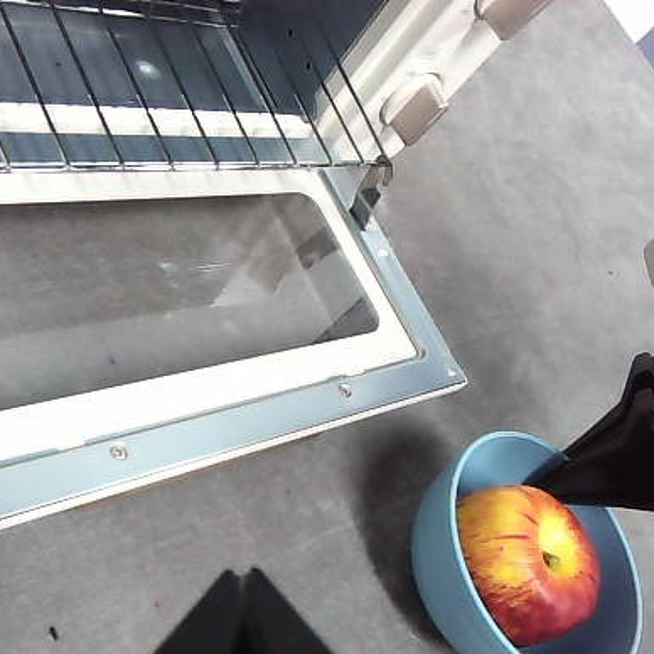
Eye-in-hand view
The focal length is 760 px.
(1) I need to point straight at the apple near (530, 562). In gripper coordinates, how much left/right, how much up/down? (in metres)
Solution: right: 0.129 / down: 0.117
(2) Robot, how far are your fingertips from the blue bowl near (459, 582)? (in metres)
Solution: 0.231
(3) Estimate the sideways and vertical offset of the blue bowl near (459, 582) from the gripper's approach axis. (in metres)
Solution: right: 0.092 / down: 0.116
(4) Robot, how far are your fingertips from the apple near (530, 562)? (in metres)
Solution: 0.263
